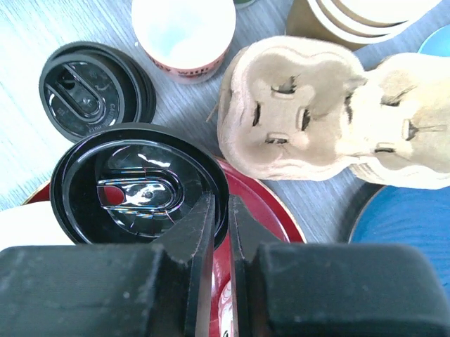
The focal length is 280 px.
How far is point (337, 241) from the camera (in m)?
0.288
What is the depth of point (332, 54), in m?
0.198
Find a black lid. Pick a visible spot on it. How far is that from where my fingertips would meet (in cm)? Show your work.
Where the fingertips would meet: at (220, 201), depth ≈ 14.9 cm
Black lid: at (94, 88), depth ≈ 21.4 cm
Ahead = object depth - fingertip depth = 21.4 - 14.9 = 6.5 cm
Right of the fingertips ≈ -10.0 cm
Down from the fingertips ≈ -8.1 cm
Distance = √(ahead² + right² + down²) = √(6.5² + (-10.0)² + (-8.1)²) = 14.4 cm
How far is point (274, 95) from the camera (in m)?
0.234
